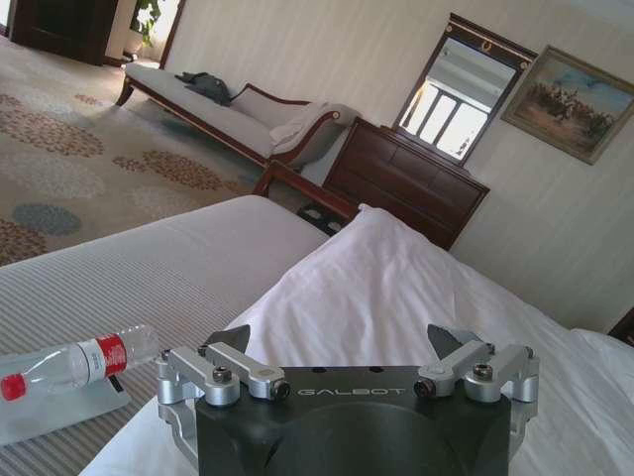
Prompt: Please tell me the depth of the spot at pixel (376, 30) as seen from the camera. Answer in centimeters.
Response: 333.6 centimeters

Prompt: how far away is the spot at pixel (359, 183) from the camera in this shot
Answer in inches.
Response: 126.6 inches

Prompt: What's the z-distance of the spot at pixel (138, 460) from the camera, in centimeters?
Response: 35.5 centimeters

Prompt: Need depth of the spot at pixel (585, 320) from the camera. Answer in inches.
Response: 132.9 inches

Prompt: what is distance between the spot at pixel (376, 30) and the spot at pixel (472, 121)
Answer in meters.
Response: 1.131 meters

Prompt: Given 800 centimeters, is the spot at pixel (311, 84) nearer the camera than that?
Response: yes

